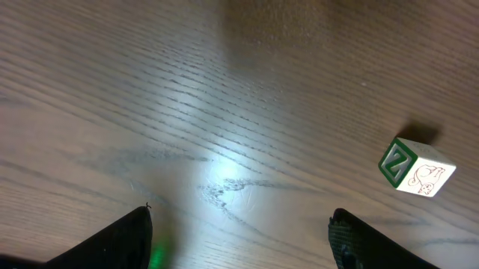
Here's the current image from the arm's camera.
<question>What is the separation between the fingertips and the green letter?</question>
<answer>14.2cm.</answer>
